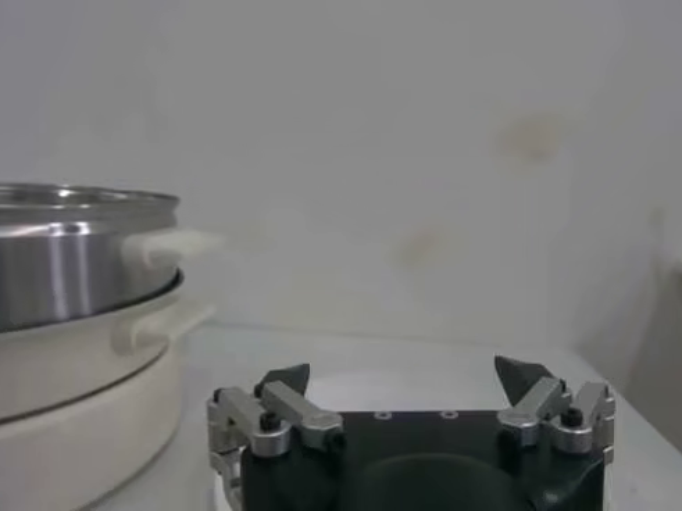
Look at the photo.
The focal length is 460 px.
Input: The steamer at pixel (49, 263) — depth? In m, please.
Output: 0.300 m.
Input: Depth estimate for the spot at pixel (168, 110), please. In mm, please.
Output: 742 mm.
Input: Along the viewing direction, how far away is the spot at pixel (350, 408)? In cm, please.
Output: 46.9 cm.
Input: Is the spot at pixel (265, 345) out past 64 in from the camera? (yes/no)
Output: No.
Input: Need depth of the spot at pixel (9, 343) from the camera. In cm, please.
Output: 28.8 cm.
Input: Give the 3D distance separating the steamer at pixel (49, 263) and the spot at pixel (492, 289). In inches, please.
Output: 22.7 in.
